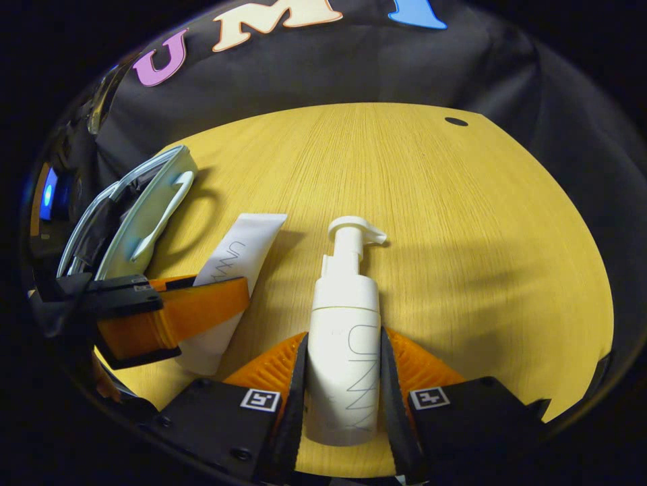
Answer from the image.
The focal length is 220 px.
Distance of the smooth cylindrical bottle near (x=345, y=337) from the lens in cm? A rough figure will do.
11 centimeters
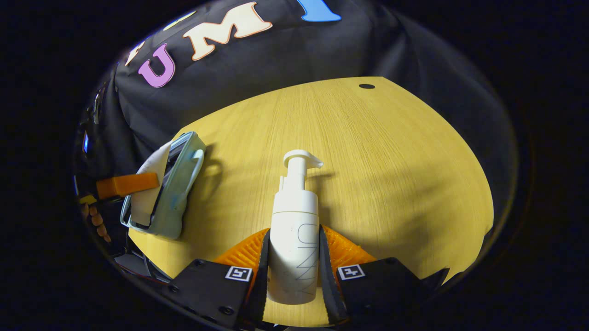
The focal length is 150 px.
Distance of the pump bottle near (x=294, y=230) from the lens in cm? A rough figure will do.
12 centimeters
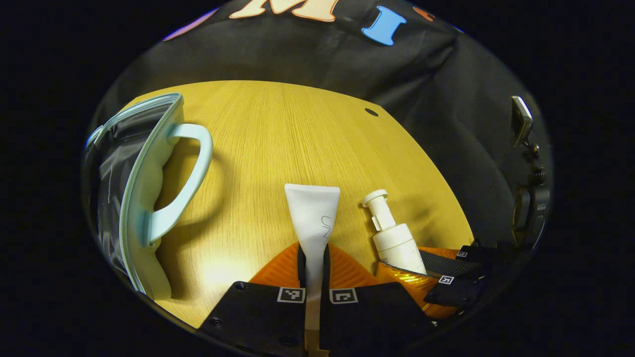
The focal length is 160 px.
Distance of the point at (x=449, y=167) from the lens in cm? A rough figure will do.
61 centimeters
